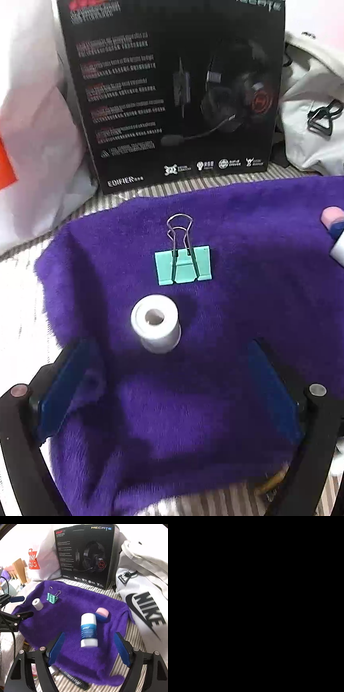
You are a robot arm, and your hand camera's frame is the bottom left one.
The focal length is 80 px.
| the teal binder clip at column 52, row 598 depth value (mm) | 250 |
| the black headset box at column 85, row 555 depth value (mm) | 214 |
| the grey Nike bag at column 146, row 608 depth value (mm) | 133 |
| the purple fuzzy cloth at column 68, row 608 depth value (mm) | 240 |
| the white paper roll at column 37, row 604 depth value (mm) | 227 |
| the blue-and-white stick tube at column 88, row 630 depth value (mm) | 160 |
